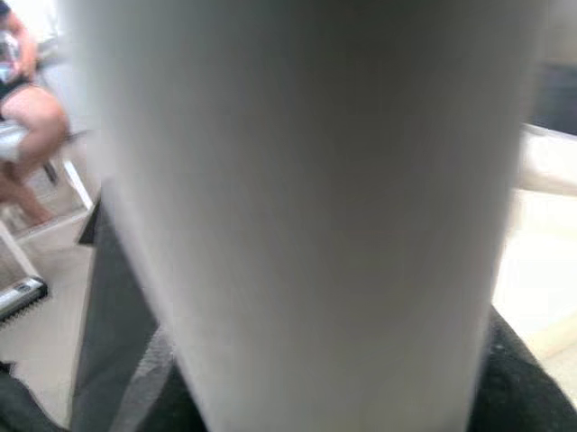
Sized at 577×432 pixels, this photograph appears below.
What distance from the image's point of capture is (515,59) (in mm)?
42

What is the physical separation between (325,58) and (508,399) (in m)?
0.062

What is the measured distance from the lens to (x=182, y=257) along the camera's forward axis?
54mm

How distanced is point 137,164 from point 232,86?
0.018 m

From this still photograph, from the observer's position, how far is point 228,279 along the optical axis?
53 millimetres

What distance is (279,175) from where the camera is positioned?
4.5 cm

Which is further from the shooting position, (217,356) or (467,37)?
(217,356)

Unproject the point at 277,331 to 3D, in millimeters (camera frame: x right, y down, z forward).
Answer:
(-2, 18, 56)

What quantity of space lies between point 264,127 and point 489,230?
0.113ft

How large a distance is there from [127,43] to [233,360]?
0.161 ft

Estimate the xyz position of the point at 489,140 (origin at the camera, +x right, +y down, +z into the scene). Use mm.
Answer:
(25, -9, 45)

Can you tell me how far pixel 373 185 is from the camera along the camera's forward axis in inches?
1.77

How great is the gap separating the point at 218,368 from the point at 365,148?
0.045 meters

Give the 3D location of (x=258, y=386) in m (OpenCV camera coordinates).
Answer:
(-0.005, 0.030, 0.062)

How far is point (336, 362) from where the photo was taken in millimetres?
57

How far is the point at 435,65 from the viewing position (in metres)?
0.040

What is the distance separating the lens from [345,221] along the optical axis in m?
0.047

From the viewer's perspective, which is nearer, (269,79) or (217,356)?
(269,79)

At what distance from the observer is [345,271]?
5.0 centimetres
